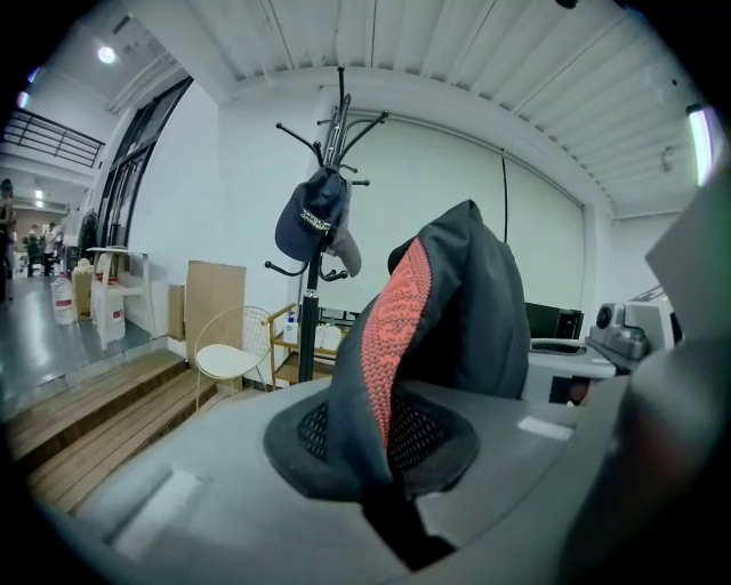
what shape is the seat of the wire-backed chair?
rounded

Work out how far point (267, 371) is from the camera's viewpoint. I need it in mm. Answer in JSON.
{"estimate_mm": 1139}

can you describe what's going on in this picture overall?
it's a wide fisheye view of an indoor space with white walls, wooden steps and a coat rack. a dark fabric item with a reddish textured panel sits on a grey surface up close. a few people can be seen far off on the left.

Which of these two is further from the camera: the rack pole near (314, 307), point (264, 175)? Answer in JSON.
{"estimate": "point (264, 175)"}

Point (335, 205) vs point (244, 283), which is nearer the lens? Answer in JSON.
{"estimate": "point (335, 205)"}

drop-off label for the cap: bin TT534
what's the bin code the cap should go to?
TT534

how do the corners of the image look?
dark, blacked out by the fisheye lens

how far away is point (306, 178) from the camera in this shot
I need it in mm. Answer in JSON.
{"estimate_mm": 1086}

